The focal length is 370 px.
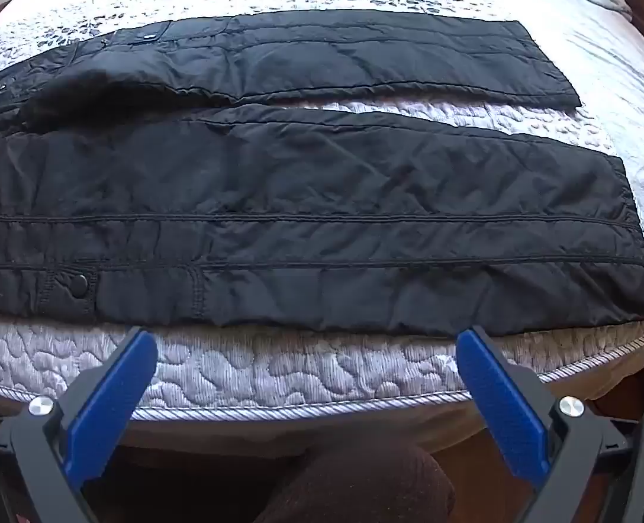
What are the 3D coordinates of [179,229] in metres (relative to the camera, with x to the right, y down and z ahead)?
(-0.105, -0.023, 0.252)

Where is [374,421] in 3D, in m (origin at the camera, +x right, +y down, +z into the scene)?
(0.038, 0.116, 0.244)

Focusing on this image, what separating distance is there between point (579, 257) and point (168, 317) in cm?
32.8

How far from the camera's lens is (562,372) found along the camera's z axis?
0.797 ft

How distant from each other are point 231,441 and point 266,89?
0.315m

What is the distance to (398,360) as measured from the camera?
0.786 ft

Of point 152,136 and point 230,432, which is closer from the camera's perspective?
point 230,432

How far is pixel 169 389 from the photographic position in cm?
22.4

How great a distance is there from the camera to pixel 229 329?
0.785 ft

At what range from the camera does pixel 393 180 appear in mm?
283

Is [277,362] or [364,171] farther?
[364,171]

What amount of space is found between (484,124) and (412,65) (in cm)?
10.1

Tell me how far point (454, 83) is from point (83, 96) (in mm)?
388

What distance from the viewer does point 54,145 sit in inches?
10.96

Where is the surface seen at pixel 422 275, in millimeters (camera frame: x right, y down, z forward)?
(72, 11, 252)

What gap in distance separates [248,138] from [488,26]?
0.395 metres

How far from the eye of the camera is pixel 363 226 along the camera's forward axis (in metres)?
0.268

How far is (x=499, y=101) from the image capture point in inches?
13.31

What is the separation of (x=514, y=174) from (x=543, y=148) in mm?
62

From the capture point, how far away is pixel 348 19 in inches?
15.12
